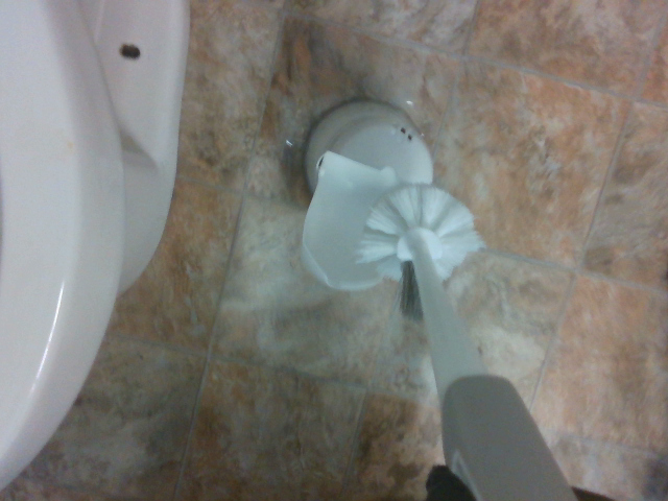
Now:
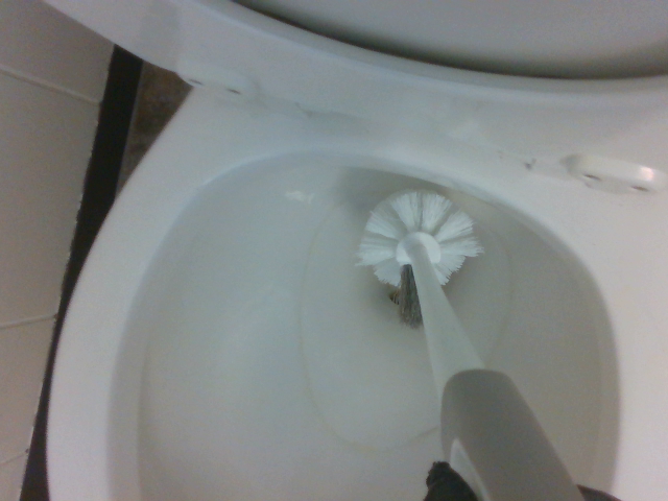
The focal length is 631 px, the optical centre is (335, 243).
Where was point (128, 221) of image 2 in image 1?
out of view
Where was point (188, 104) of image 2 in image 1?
out of view
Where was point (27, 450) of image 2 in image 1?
out of view
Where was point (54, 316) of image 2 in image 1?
out of view
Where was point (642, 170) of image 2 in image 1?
out of view
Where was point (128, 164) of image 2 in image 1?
out of view
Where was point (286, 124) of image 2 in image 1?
out of view
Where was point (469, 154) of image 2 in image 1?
out of view
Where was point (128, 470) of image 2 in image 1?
out of view
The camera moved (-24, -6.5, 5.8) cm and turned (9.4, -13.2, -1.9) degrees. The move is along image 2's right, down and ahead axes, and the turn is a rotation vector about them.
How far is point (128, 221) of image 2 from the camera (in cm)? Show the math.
Match in image 1: out of view, so can't triangulate
Depth ~ 34.9 cm
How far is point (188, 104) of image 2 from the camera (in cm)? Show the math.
Match in image 1: out of view, so can't triangulate
Depth ~ 34.3 cm
